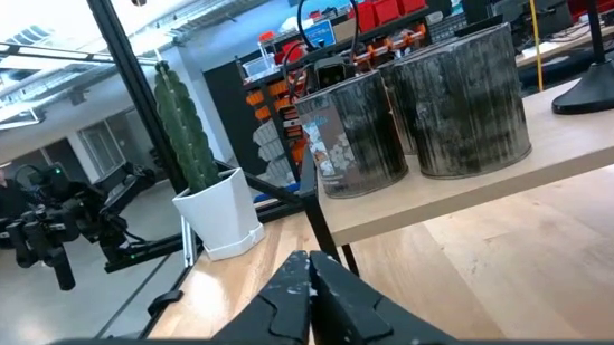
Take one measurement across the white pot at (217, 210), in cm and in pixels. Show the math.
Physical size ≈ 13.5 cm
Edges: (209, 188), (239, 253)
Size in the image = √((239 - 209)² + (253 - 188)²) = 72 px
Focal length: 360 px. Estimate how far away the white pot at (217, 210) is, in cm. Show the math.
Distance = focal length × physical size / size in the image = 360 × 13.5 / 72 = 67.5 cm
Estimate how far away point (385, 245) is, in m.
0.51
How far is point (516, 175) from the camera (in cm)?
22.8
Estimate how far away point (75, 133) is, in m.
4.38
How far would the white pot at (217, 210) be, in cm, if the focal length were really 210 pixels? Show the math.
Distance = focal length × physical size / size in the image = 210 × 13.5 / 72 = 39.4 cm
